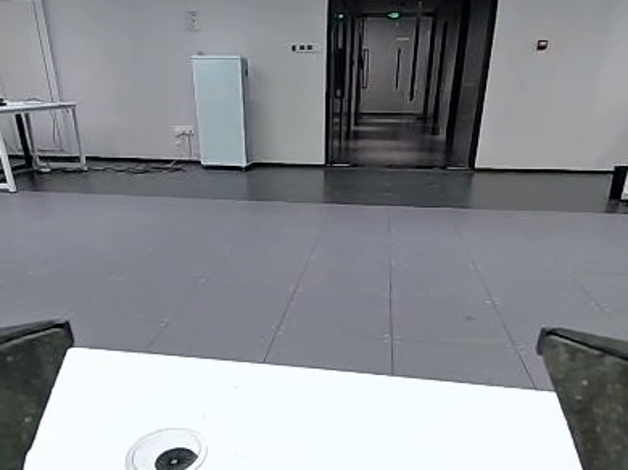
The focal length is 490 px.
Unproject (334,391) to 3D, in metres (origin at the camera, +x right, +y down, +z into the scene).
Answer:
(0.018, 0.141, 0.424)

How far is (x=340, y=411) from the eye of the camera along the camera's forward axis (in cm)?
39.9

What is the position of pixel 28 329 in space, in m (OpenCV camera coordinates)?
(-0.049, 0.016, 0.082)

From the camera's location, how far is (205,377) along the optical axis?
17.47 inches

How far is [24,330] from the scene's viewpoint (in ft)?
0.267

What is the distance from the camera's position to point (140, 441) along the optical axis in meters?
0.360

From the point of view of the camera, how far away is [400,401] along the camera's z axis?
41.1 centimetres

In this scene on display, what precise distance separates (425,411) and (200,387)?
0.661 ft

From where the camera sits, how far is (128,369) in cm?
45.5

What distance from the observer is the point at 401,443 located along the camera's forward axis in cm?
36.1

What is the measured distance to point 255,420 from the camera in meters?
0.386

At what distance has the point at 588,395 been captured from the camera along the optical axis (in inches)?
3.16

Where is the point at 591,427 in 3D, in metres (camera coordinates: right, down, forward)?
(0.046, 0.032, 0.079)
